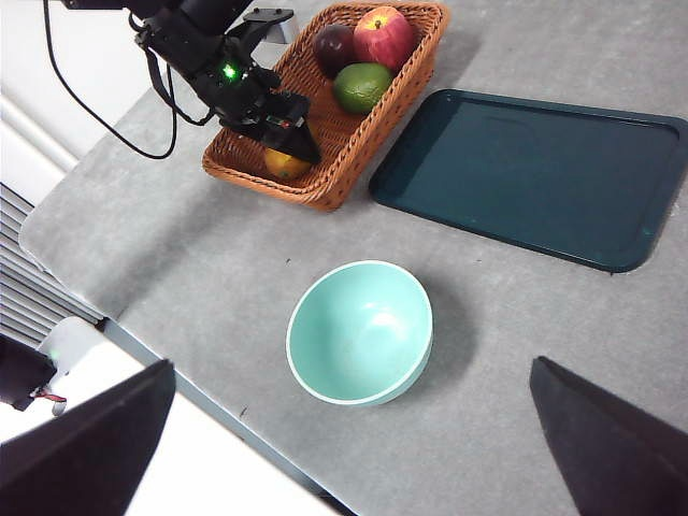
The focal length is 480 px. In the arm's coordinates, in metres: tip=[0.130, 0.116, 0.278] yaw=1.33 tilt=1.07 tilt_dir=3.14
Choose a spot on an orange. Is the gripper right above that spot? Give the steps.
Orange: at (282, 163)
Where the gripper would land: below the image
Error right in the image ~ -0.169 m
Error up in the image ~ 0.353 m
Image right, in the arm's axes = (cos(yaw), sin(yaw)) = (cos(1.33), sin(1.33)) = (0.238, 0.971)
Image up, in the arm's axes = (-sin(yaw), cos(yaw)) = (-0.971, 0.238)
Move = error right * image right + error up * image up = -0.169 * (0.238, 0.971) + 0.353 * (-0.971, 0.238) = (-0.383, -0.080) m
Goal = tip + move = (0.130, 0.116) + (-0.383, -0.080) = (-0.253, 0.036) m
Distance to move = sqrt((-0.383)**2 + (-0.080)**2) = 0.391 m
Lined up (within 0.02 m)? 0.391 >= 0.02, so no
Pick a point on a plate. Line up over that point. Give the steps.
Plate: at (532, 172)
Where the gripper would land: below the image
Error right in the image ~ 0.077 m
Error up in the image ~ 0.287 m
Image right, in the arm's axes = (cos(yaw), sin(yaw)) = (cos(1.33), sin(1.33)) = (0.238, 0.971)
Image up, in the arm's axes = (-sin(yaw), cos(yaw)) = (-0.971, 0.238)
Move = error right * image right + error up * image up = 0.077 * (0.238, 0.971) + 0.287 * (-0.971, 0.238) = (-0.260, 0.143) m
Goal = tip + move = (0.130, 0.116) + (-0.260, 0.143) = (-0.130, 0.259) m
Distance to move = sqrt((-0.260)**2 + 0.143**2) = 0.297 m
Lined up before the move (within 0.02 m)? 0.297 >= 0.02, so no
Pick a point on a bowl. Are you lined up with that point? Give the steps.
Bowl: at (359, 330)
Where the gripper would land: below the image
Error right in the image ~ -0.099 m
Error up in the image ~ 0.158 m
Image right, in the arm's axes = (cos(yaw), sin(yaw)) = (cos(1.33), sin(1.33)) = (0.238, 0.971)
Image up, in the arm's axes = (-sin(yaw), cos(yaw)) = (-0.971, 0.238)
Move = error right * image right + error up * image up = -0.099 * (0.238, 0.971) + 0.158 * (-0.971, 0.238) = (-0.177, -0.059) m
Goal = tip + move = (0.130, 0.116) + (-0.177, -0.059) = (-0.047, 0.057) m
Distance to move = sqrt((-0.177)**2 + (-0.059)**2) = 0.187 m
Lined up (within 0.02 m)? 0.187 >= 0.02, so no
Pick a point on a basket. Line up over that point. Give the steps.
Basket: at (323, 185)
Where the gripper would land: below the image
Error right in the image ~ -0.110 m
Error up in the image ~ 0.283 m
Image right, in the arm's axes = (cos(yaw), sin(yaw)) = (cos(1.33), sin(1.33)) = (0.238, 0.971)
Image up, in the arm's axes = (-sin(yaw), cos(yaw)) = (-0.971, 0.238)
Move = error right * image right + error up * image up = -0.110 * (0.238, 0.971) + 0.283 * (-0.971, 0.238) = (-0.301, -0.039) m
Goal = tip + move = (0.130, 0.116) + (-0.301, -0.039) = (-0.171, 0.077) m
Distance to move = sqrt((-0.301)**2 + (-0.039)**2) = 0.304 m
Lined up before the move (within 0.02 m)? 0.304 >= 0.02, so no
